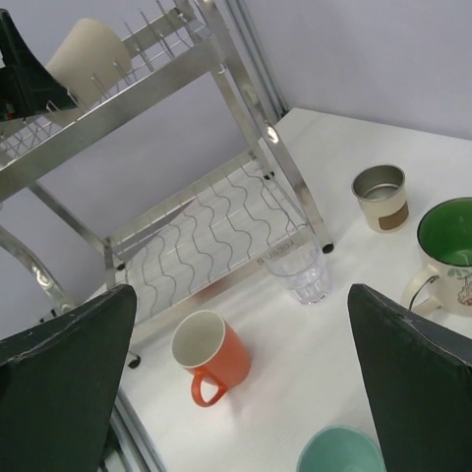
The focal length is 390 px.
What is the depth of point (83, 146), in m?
0.426
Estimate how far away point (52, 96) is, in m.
0.433
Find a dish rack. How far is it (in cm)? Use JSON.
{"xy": [195, 245], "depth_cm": 70.9}
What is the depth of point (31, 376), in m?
0.077
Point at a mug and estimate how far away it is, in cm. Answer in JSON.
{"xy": [468, 235], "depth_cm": 48.7}
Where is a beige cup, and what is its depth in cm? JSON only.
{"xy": [379, 189], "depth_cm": 60.0}
